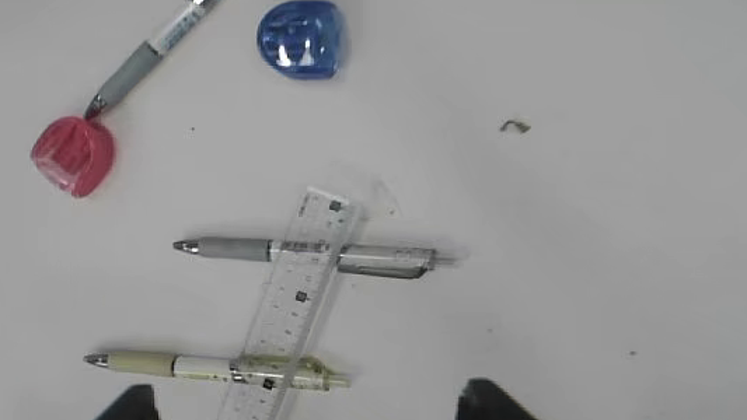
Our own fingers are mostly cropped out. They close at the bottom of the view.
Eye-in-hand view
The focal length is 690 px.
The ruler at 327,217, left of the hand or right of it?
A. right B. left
A.
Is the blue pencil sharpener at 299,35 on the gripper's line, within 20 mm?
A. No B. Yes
A.
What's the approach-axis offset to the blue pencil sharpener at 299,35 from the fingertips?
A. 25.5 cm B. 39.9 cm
A.
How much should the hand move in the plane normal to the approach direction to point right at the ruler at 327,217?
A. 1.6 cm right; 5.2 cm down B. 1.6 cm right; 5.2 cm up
A.
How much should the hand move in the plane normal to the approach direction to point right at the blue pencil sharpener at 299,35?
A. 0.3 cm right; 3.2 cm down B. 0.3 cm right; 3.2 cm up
B.
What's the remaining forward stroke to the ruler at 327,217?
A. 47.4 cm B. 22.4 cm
B.
